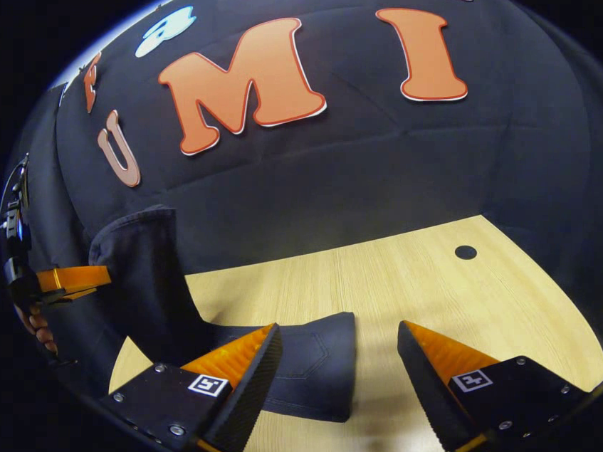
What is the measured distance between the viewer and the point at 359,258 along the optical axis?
537 millimetres

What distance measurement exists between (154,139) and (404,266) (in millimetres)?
716

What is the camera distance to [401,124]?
15.44 inches

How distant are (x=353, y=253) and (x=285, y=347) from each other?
0.33m

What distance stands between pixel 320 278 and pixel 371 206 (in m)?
0.23

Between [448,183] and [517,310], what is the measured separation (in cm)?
36.8

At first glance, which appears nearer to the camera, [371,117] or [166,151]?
[371,117]

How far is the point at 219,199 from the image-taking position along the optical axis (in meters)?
0.55

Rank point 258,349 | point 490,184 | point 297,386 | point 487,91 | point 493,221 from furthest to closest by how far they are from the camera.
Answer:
point 493,221 → point 490,184 → point 487,91 → point 297,386 → point 258,349

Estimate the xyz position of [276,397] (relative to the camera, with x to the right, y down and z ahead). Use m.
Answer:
(-0.048, 0.275, 0.237)

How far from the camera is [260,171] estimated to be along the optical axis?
49.5 cm

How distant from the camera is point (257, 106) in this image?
0.40 m

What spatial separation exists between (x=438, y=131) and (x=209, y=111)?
496 millimetres

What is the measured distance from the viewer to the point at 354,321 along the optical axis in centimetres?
34.3

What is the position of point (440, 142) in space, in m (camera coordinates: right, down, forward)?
(0.295, -0.214, 0.400)

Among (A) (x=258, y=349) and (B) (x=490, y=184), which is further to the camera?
(B) (x=490, y=184)

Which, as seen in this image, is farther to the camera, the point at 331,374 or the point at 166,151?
the point at 166,151

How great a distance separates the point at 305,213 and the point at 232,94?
35.7cm

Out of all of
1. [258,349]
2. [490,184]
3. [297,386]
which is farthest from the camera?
[490,184]

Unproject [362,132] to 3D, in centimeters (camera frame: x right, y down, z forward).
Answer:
(11.8, -21.6, 41.5)

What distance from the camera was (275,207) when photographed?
548 mm

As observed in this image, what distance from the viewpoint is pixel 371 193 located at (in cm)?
50.0

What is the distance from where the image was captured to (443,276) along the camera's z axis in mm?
385
